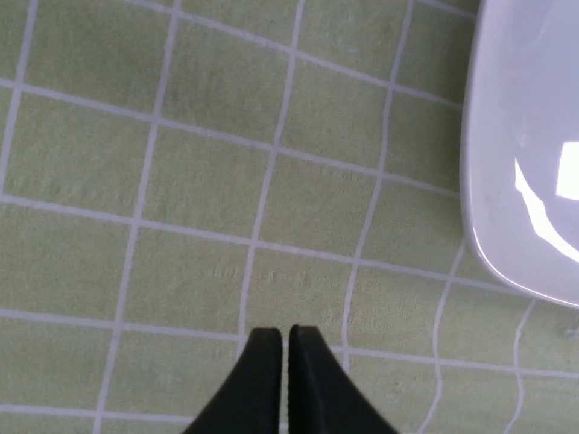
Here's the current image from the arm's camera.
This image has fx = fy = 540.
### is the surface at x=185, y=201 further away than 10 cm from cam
Yes.

